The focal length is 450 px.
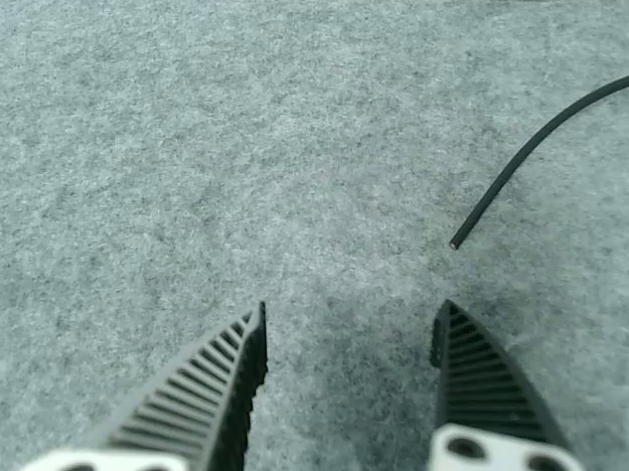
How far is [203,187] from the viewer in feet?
0.699

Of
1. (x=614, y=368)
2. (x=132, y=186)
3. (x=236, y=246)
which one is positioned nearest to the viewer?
(x=614, y=368)

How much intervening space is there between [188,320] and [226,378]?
0.301 ft

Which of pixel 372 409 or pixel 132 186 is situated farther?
pixel 132 186

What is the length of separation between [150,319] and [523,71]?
0.208 m

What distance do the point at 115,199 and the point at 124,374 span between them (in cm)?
8.4

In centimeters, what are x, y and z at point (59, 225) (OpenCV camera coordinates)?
(-11.9, -0.4, 21.3)

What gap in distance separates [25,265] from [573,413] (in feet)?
0.748

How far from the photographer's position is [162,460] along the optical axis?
0.249ft

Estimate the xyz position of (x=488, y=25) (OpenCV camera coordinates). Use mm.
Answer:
(92, -111, 241)

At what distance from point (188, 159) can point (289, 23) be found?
104 mm

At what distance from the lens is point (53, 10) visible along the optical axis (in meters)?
0.296

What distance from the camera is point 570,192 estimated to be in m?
0.189

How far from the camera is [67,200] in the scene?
0.220m

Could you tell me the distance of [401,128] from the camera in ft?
0.708

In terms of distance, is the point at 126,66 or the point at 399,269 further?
the point at 126,66

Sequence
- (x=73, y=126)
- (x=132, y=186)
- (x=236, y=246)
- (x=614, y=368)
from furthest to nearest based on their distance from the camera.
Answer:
(x=73, y=126) > (x=132, y=186) > (x=236, y=246) > (x=614, y=368)

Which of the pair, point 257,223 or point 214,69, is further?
point 214,69

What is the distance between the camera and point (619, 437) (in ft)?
0.479

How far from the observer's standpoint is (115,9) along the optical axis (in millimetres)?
288

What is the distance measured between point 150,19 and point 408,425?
0.267 m

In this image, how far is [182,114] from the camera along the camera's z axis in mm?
237

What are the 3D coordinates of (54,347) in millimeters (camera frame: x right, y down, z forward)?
(-106, 46, 185)
